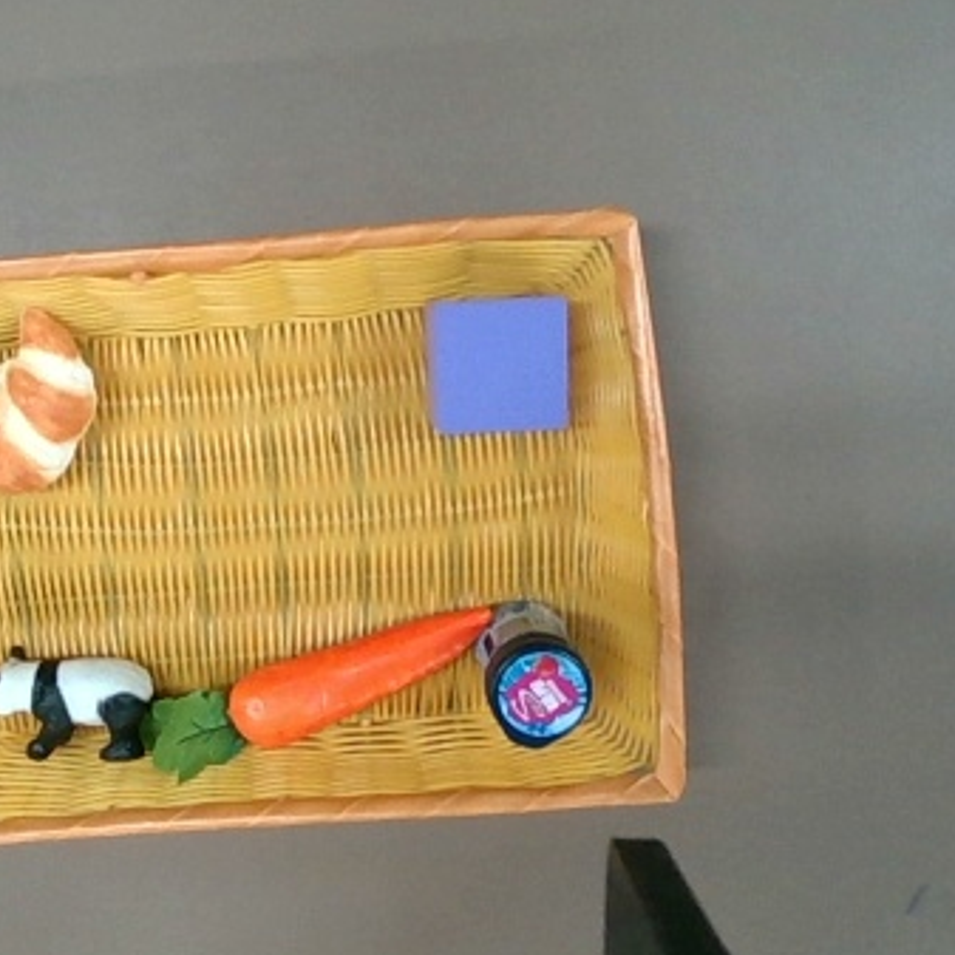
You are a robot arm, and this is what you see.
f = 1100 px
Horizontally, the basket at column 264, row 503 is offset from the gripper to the left.
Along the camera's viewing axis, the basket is 577 millimetres out.
